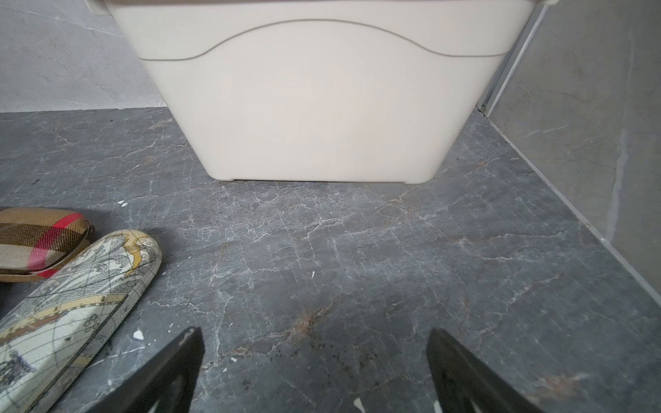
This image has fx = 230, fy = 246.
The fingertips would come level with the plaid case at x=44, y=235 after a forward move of 8.9 centimetres.
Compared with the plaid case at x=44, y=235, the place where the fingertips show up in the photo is lower.
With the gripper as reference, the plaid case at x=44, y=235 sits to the left.
